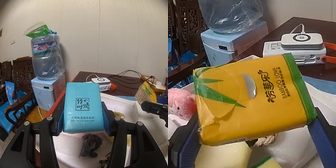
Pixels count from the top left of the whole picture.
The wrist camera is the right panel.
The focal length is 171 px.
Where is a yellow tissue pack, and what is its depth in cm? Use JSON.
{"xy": [251, 99], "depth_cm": 10.2}
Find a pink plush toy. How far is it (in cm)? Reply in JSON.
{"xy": [179, 101], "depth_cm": 26.8}
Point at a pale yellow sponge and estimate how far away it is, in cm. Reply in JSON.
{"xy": [222, 162], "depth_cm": 15.3}
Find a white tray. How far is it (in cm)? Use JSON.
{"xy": [332, 113], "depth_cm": 24.0}
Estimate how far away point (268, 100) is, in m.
0.103
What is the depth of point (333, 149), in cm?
6.9
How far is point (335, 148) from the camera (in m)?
0.069
